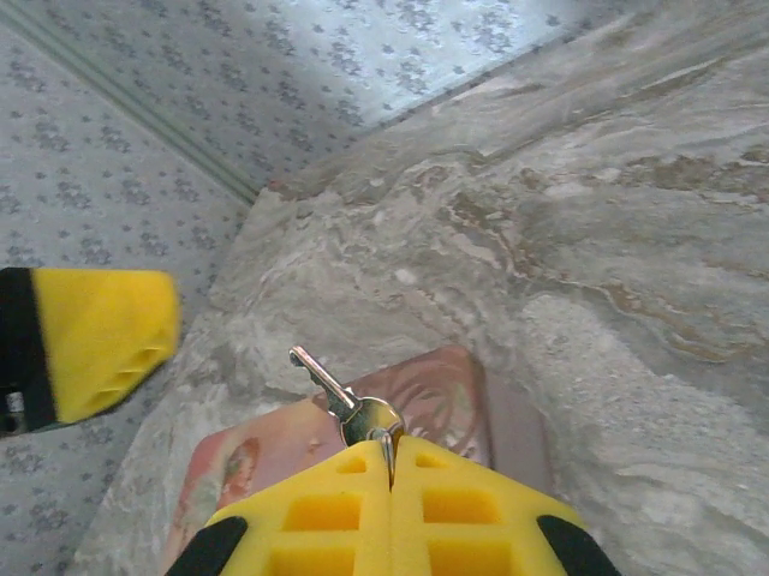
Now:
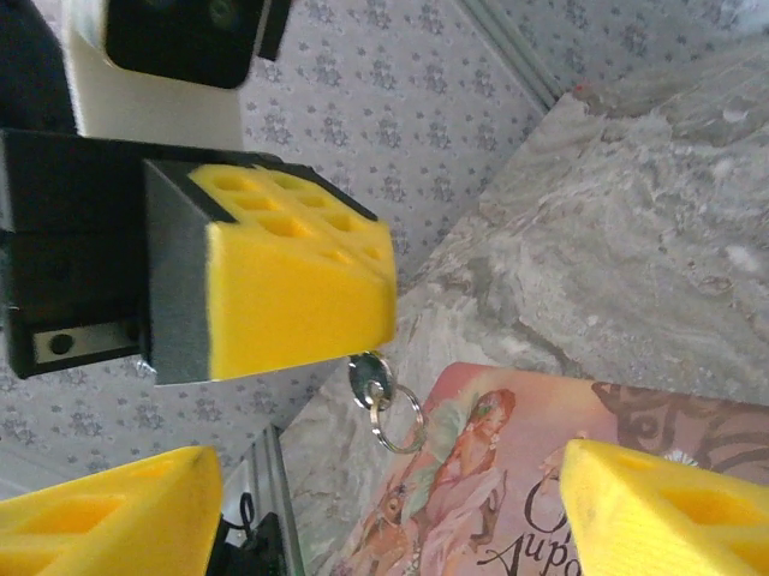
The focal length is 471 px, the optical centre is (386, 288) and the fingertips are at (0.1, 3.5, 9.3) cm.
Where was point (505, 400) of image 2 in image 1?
[251, 447]
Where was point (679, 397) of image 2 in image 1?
[366, 378]
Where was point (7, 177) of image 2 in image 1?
out of view
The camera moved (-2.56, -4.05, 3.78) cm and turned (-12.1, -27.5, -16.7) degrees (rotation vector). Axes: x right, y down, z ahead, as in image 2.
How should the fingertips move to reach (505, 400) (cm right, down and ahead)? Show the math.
In image 1: (251, 447)
Lens distortion: small
With the camera's turn undone = (251, 447) rotated by (12.1, 27.5, 16.7) degrees = (457, 329)
Parallax in y = 329 - 400 = -71 px
Pixels from centre = 329 - 288 = 41 px
Depth = (focal length * move down - pixels from centre * move ahead) / parallax = (471 * (-4.05) - 41 * 3.78) / (-71) = (-1907.55 - 154.98) / (-71) = -2062.53 / (-71) = 29.0 cm
Right of the camera = (x - centre x) * depth / focal length = (505 - 386) * 29.0 / 471 = 7.3 cm
Down from the camera = (y - centre y) * depth / focal length = (400 - 288) * 29.0 / 471 = 6.9 cm
Offset = (right, down, depth) - fingertips = (7.3, 6.9, 29.0) - (0.1, 3.5, 9.3) = (7.2, 3.4, 19.7) cm
Between the fingers? no
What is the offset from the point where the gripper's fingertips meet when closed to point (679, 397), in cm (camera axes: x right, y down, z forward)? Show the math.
In image 1: (366, 378)
Lens distortion: small
With the camera's turn undone = (366, 378) rotated by (12.1, 27.5, 16.7) degrees = (589, 305)
Parallax in y = 305 - 397 = -92 px
Pixels from centre = 305 - 288 = 17 px
Depth = (focal length * move down - pixels from centre * move ahead) / parallax = (471 * (-4.05) - 17 * 3.78) / (-92) = (-1907.55 - 64.26) / (-92) = -1971.81 / (-92) = 21.4 cm
Right of the camera ~ 13.5 cm
Down from the camera ~ 5.0 cm
Offset = (right, down, depth) - fingertips = (13.5, 5.0, 21.4) - (0.1, 3.5, 9.3) = (13.4, 1.5, 12.1) cm
Between the fingers? no
